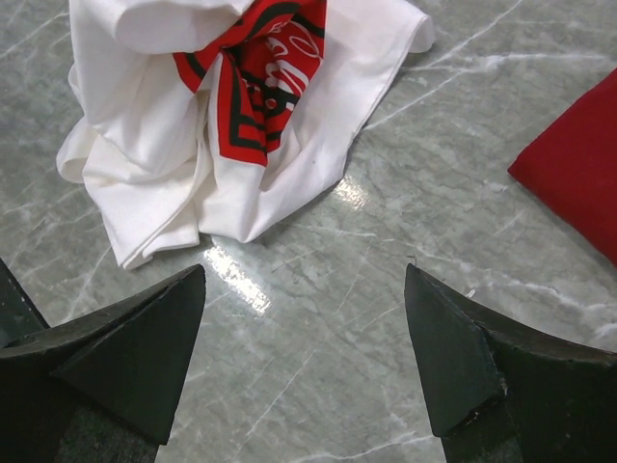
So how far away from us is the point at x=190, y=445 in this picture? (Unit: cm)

30.5 cm

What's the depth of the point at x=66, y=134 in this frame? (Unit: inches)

15.1 in

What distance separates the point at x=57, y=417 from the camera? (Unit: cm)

6.6 cm

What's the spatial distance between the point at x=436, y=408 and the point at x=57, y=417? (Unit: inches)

3.6 in

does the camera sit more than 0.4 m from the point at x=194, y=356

no

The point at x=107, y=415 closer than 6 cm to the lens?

no

